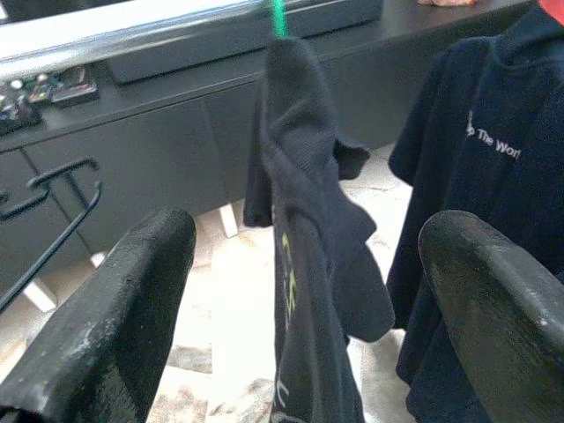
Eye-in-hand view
Between the spot at pixel (176, 247) and the spot at pixel (508, 129), the one that comes first in depth is the spot at pixel (176, 247).
From the lens, the spot at pixel (88, 30) is about 17.1 cm away.
The spot at pixel (185, 25) is at a depth of 18.6 cm.
Measured from the camera, the spot at pixel (456, 169) sits behind the spot at pixel (544, 394) by 37.4 cm.
Straight-line distance, the spot at pixel (456, 169) to the spot at pixel (544, 394): 41.9 cm.
Measured from the camera, the spot at pixel (308, 130) is 16.5 cm away.
